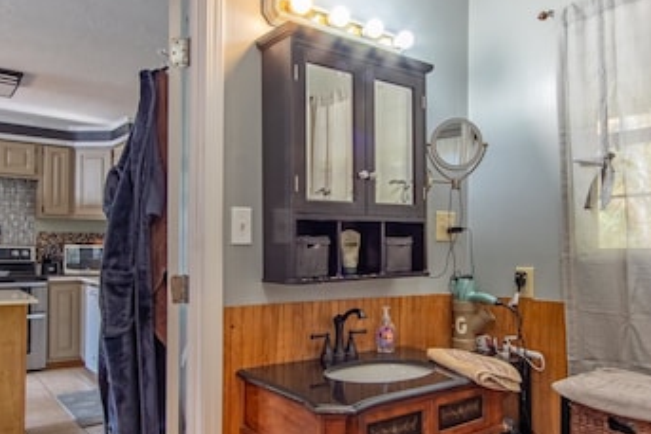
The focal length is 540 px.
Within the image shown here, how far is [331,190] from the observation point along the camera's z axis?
6.02 ft

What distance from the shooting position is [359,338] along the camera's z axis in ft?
6.53

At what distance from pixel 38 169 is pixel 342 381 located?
4852 millimetres

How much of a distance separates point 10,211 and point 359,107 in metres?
4.78

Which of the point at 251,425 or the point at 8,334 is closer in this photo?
the point at 251,425

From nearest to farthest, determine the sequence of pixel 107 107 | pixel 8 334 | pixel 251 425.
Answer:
pixel 251 425 < pixel 8 334 < pixel 107 107

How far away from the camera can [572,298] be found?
1.99 meters

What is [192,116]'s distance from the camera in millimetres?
1681

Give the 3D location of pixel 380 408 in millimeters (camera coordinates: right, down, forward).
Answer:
(150, 515, 1428)

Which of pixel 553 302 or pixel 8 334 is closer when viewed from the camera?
pixel 553 302

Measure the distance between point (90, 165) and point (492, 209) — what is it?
452cm

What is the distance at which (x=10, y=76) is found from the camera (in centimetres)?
395

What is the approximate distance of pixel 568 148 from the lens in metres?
2.02

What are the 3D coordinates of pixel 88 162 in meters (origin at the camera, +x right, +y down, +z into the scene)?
(-2.37, -0.54, 5.60)

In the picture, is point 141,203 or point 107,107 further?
point 107,107

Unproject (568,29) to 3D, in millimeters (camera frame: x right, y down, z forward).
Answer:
(914, -699, 2041)

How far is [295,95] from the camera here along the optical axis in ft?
5.66

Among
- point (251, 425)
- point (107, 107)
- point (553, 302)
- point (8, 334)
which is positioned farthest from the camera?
point (107, 107)

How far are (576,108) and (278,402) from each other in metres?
1.49

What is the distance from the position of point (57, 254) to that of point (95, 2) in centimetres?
366

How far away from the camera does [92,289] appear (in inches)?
193

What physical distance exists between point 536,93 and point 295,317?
130cm

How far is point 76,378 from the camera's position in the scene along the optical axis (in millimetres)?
4881
